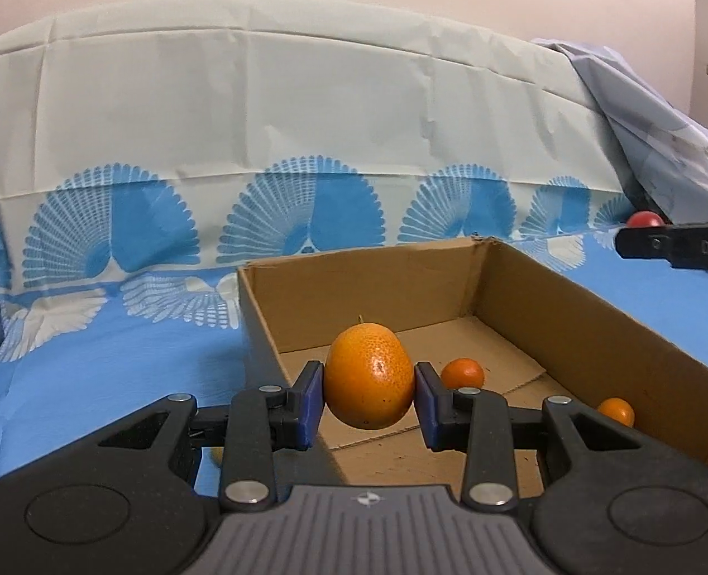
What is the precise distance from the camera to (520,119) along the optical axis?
29.74 inches

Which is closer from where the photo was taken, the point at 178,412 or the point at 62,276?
the point at 178,412

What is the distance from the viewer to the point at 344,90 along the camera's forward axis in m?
0.601

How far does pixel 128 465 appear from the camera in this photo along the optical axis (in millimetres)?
64

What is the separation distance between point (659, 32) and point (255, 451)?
1.934 meters

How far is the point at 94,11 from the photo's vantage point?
41.5 centimetres

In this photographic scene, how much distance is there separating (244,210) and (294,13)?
12.58 inches

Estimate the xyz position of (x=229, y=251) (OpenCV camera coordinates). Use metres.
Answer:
(-0.181, -0.051, 0.584)

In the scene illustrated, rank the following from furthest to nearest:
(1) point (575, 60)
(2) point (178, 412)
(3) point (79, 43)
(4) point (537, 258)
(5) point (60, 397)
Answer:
(1) point (575, 60), (4) point (537, 258), (3) point (79, 43), (5) point (60, 397), (2) point (178, 412)

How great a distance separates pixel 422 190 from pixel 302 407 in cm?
64.3

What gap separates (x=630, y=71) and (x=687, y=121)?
308 mm

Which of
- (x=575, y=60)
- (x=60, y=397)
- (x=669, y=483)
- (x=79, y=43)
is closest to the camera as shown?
(x=669, y=483)

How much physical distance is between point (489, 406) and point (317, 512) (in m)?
0.052

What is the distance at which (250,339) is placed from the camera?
1.075 feet

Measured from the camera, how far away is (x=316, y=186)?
61.9 cm

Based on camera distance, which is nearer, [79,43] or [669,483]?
[669,483]

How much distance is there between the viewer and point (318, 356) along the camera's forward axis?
413 millimetres

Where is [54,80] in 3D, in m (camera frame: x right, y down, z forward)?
(-0.421, -0.280, 0.412)

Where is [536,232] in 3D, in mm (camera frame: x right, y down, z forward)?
(400, -119, 846)

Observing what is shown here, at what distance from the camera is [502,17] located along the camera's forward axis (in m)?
0.817

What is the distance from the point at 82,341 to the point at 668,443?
62.4cm

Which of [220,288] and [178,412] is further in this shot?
[220,288]

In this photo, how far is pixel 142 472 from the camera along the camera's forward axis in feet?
0.207
